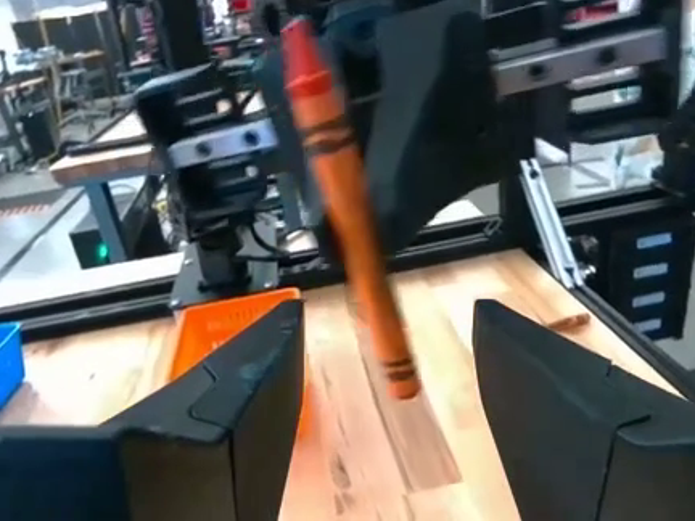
Need the orange crayon at pixel (317,103)'s length.
Options: 9.2 centimeters | 2.4 centimeters | 18.0 centimeters | 4.7 centimeters
9.2 centimeters
Report the depth value at the orange crayon at pixel (317,103).
Options: 19.9 centimeters | 10.4 centimeters
10.4 centimeters
How far off is the orange basket at pixel (213,322) from whoever took this picture?
Options: 28.0 centimeters | 50.4 centimeters
50.4 centimeters
